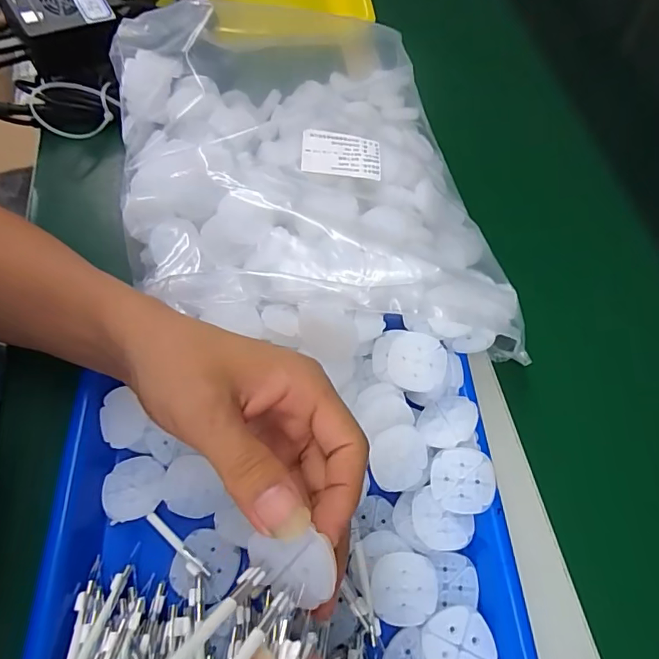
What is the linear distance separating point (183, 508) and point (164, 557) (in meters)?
0.03

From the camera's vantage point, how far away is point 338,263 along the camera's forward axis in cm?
29.3

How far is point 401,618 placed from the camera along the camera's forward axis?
9.98 inches

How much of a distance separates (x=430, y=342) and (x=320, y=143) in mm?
180

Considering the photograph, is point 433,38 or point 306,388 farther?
point 433,38

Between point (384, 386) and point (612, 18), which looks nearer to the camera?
point (384, 386)

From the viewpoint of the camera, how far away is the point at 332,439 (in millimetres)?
207

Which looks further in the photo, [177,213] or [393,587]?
[177,213]

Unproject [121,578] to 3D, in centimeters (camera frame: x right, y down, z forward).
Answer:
(-11.2, 13.6, 27.0)

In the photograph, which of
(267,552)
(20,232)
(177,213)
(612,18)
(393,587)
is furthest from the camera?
(612,18)

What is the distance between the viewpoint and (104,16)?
0.43m

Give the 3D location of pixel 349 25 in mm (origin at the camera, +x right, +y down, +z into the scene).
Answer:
(21, -290, 449)

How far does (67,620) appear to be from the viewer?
256mm

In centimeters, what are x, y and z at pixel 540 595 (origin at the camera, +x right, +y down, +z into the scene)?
(12.5, 15.6, 27.5)

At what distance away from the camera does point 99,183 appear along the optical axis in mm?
461

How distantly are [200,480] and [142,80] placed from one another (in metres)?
0.32

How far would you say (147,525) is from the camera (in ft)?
0.94

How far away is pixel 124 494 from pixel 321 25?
417 mm

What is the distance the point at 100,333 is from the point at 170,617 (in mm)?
153

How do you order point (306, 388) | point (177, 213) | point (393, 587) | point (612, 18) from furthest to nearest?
point (612, 18) > point (177, 213) > point (393, 587) > point (306, 388)

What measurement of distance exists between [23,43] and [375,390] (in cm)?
43.7

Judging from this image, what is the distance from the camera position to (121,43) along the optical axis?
405mm

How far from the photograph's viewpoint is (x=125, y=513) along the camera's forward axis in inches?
11.35
